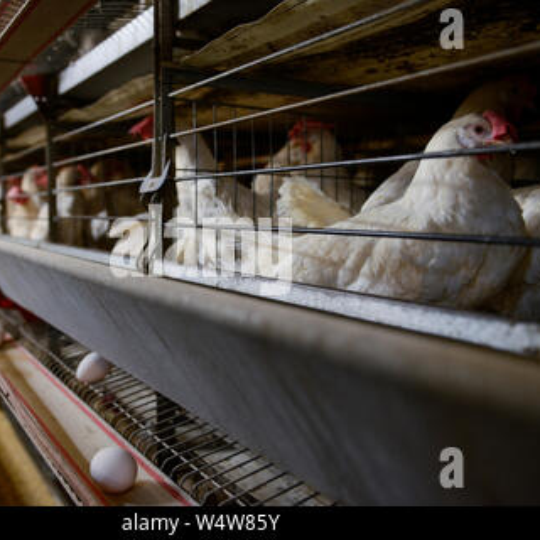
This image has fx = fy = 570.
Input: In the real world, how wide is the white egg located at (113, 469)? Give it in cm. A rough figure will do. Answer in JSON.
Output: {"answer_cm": 5}
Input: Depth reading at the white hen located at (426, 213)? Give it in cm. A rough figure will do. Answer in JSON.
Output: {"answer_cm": 58}
